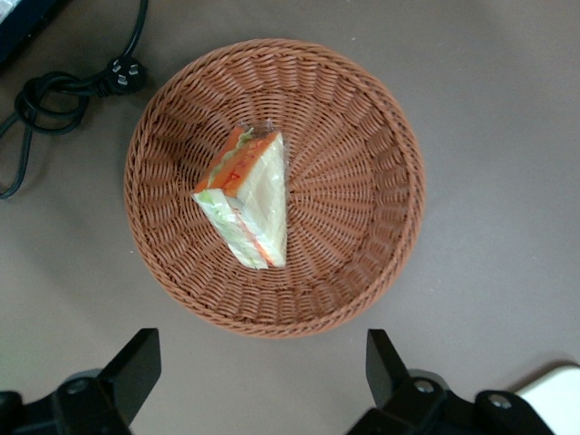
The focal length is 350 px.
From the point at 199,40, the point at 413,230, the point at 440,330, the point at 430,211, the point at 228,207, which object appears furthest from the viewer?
the point at 440,330

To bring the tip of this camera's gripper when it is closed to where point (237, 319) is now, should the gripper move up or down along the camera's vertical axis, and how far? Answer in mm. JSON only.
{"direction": "down", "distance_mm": 51}

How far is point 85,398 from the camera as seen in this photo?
0.099 metres

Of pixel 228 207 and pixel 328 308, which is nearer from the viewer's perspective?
pixel 228 207

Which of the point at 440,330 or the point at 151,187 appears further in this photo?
the point at 440,330

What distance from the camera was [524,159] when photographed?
0.377m

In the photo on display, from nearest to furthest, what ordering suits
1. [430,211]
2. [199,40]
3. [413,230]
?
[413,230] → [199,40] → [430,211]

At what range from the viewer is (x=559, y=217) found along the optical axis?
1.275 feet

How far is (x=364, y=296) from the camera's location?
354 millimetres

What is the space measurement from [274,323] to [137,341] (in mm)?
252

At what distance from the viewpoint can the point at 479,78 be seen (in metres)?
0.361

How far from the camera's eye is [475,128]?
37.2 cm

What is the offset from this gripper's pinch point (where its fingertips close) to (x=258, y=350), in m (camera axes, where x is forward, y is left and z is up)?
(0.274, 0.030, -0.107)

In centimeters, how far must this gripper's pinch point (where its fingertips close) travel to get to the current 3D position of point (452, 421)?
8.7

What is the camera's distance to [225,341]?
17.18 inches

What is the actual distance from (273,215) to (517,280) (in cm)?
30.0

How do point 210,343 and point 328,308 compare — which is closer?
point 328,308

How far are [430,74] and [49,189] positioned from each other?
44.1 cm

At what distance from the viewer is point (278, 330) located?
37.0cm

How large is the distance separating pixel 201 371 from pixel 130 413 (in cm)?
35.4

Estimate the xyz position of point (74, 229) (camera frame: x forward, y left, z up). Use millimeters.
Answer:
(413, 257, -9)

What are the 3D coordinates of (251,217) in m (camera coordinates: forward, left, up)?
(0.284, 0.033, 0.003)

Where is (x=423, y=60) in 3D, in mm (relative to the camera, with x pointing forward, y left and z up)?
(360, -135, 167)

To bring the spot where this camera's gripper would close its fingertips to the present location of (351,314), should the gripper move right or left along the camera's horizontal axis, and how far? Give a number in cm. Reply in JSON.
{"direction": "right", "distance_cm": 7.2}

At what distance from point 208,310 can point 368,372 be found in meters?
0.254

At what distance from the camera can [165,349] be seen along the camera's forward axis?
44.2 centimetres

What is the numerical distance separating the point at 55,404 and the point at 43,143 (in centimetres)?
39.0
